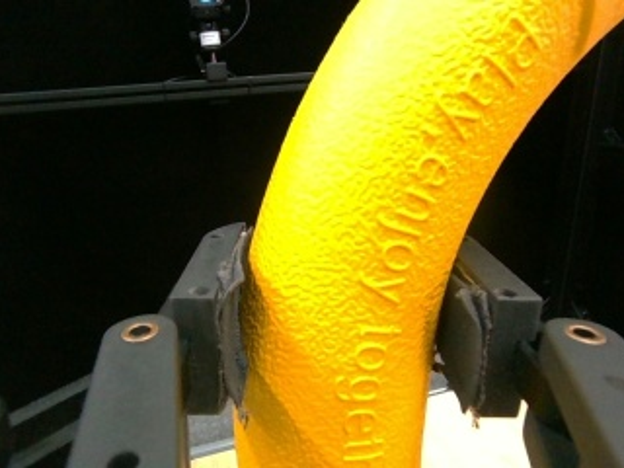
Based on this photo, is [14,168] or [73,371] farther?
[73,371]

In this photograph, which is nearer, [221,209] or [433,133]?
[433,133]

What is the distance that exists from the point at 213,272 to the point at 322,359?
0.087ft

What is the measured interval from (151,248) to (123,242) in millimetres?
63

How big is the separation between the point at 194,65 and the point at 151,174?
0.857ft

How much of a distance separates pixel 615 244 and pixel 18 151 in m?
1.49

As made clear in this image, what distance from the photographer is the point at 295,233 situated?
0.08 metres

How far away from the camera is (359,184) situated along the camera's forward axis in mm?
72

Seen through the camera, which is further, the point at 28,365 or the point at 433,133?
the point at 28,365

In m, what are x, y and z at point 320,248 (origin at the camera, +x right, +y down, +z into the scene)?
(0.001, 0.003, 0.074)

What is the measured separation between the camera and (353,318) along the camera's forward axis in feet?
0.25

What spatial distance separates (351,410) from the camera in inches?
3.13

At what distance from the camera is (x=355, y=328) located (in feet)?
0.25

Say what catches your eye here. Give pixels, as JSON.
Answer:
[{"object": "yellow ring", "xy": [375, 242]}]

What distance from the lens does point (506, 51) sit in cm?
6.7

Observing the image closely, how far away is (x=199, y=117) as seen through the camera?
0.95 meters

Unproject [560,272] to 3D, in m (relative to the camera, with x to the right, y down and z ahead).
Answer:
(0.730, 0.112, 1.261)

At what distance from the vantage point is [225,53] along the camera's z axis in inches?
36.41
